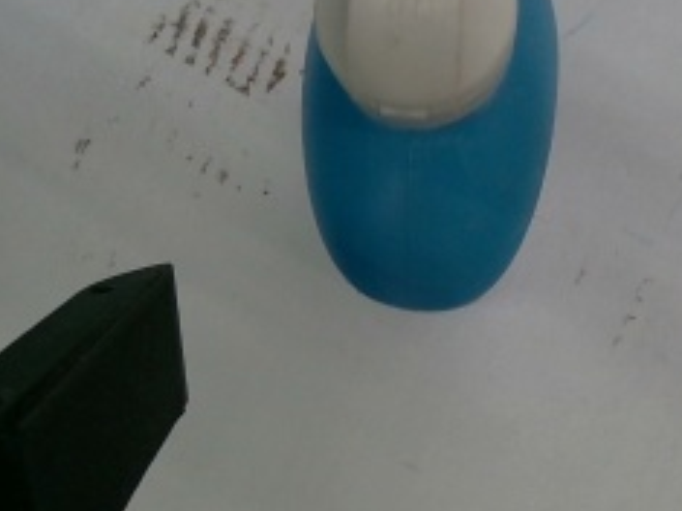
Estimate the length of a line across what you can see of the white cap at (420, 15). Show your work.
True size ≈ 3.1 cm
Opposite edges: (317, 15), (515, 15)
Size in the image = 515 - 317 = 198 px
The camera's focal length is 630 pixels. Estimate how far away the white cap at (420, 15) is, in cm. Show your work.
Distance from the camera = focal length × true size / size in the image = 630 × 3.1 / 198 = 9.9 cm
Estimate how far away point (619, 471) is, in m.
0.270
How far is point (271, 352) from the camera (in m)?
0.292
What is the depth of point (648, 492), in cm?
26.8
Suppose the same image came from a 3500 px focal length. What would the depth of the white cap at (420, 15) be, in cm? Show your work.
Distance from the camera = focal length × true size / size in the image = 3500 × 3.1 / 198 = 54.8 cm
